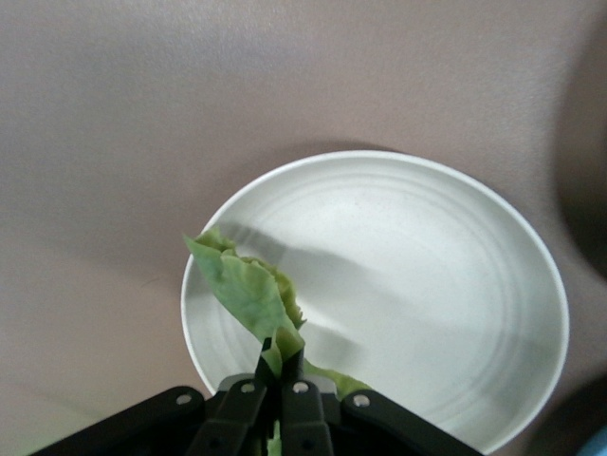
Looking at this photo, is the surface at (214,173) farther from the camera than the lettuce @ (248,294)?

Yes.

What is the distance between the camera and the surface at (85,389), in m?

I'd estimate 0.283m.

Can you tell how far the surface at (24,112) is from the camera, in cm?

The depth is 21.1cm.

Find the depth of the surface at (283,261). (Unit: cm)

Its depth is about 20.4cm.

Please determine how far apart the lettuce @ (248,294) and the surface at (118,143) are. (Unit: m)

It's about 0.123m.

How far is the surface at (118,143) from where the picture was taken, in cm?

It's roughly 20.7cm from the lens.

